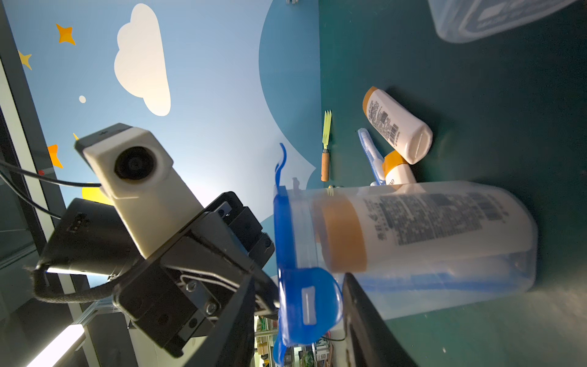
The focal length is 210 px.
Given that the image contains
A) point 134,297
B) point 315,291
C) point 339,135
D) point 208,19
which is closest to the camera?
point 315,291

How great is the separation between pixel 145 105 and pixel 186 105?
13.0 cm

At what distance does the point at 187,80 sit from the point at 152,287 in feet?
2.231

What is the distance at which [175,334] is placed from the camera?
5.46 inches

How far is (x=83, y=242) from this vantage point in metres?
0.168

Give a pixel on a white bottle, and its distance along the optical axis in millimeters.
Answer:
(429,223), 115 millimeters

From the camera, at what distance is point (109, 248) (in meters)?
0.176

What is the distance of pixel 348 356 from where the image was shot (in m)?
0.088

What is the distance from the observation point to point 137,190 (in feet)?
0.398

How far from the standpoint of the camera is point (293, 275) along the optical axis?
0.097 m

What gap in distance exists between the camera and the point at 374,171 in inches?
10.94

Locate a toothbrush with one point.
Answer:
(444, 279)

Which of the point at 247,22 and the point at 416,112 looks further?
the point at 247,22

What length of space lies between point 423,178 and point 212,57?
68.5 centimetres

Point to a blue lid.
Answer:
(286, 229)

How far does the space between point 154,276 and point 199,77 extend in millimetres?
669

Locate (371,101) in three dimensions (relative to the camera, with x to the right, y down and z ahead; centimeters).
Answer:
(9.6, -8.0, 25.3)

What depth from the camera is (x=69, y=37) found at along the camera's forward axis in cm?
60.7

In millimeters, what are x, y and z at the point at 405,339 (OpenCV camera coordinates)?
(144, 202, 266)

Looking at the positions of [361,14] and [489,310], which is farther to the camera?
[361,14]
